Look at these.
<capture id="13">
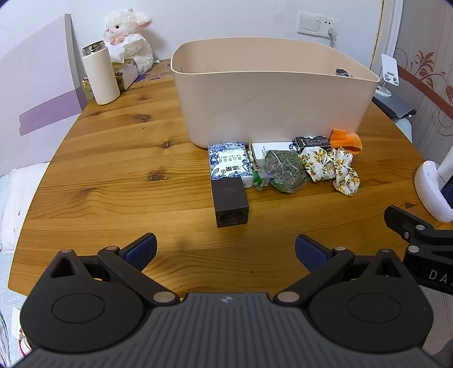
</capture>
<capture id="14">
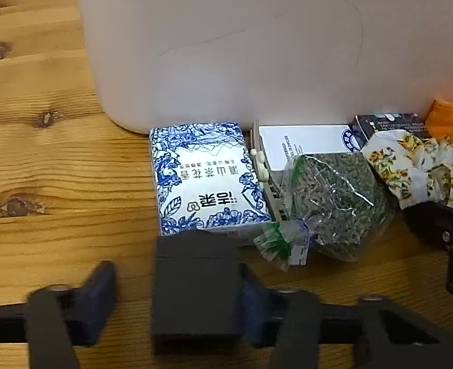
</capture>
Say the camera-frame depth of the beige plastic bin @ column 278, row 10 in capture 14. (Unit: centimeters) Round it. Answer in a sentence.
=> The camera is 17 cm from the beige plastic bin @ column 278, row 10 in capture 14.
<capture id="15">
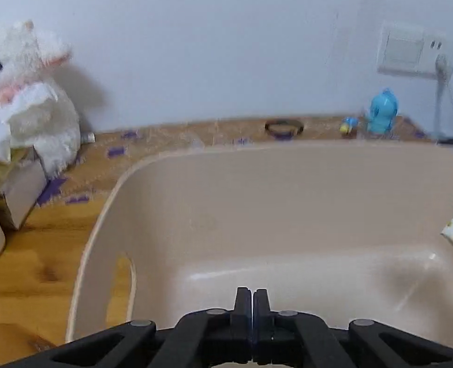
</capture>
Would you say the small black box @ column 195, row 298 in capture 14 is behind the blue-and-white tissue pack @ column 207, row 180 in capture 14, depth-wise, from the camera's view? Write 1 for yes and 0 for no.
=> 0
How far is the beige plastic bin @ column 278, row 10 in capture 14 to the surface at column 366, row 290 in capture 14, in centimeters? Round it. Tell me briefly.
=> About 14 cm apart.
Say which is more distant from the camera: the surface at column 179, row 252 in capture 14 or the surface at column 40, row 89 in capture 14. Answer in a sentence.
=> The surface at column 40, row 89 in capture 14 lies farther out.
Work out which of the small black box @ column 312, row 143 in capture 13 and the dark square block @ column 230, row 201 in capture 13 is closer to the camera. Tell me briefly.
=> It's the dark square block.
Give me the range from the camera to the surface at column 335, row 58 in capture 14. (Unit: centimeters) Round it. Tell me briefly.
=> That's 19 cm.
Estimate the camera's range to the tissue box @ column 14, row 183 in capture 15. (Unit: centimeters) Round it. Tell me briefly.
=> Depth: 36 cm.
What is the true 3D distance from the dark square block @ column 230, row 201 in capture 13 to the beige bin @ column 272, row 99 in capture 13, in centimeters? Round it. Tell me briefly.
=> Roughly 14 cm in a straight line.
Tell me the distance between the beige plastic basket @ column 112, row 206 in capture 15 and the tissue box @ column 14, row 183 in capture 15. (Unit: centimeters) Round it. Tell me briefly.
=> About 24 cm apart.
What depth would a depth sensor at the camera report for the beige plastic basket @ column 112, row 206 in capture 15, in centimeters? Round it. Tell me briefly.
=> It's 20 cm away.
